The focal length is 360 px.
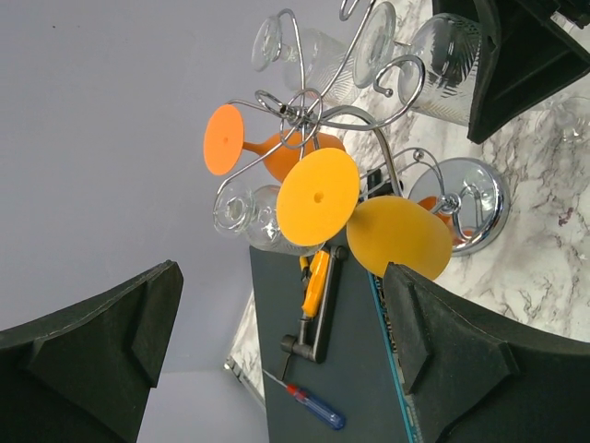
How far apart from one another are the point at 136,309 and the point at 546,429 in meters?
0.105

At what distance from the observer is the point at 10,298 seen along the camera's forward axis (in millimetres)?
577

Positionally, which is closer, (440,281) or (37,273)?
(440,281)

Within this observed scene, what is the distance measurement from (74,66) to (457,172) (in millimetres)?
590

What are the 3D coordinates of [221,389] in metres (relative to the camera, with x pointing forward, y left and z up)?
(0.811, 0.172, -0.370)

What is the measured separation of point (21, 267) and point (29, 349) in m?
0.642

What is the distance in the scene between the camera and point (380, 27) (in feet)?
0.815

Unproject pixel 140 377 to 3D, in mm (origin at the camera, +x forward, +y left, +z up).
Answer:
(114, 50, -48)

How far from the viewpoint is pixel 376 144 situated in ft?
2.210

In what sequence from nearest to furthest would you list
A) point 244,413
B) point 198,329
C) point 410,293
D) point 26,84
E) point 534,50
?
point 410,293
point 534,50
point 26,84
point 244,413
point 198,329

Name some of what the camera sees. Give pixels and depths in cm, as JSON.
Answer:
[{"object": "rack", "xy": [470, 197], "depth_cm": 50.9}, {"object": "dark board", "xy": [369, 368], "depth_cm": 53.3}, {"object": "blue-handled screwdriver", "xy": [312, 407], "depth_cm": 57.4}]

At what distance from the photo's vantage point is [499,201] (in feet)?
1.570

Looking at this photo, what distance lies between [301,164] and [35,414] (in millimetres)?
235

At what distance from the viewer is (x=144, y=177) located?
2.093 feet

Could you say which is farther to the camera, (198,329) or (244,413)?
(198,329)

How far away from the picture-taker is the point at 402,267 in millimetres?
137

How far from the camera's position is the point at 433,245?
12.70 inches

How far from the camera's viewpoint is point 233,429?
70.5 centimetres
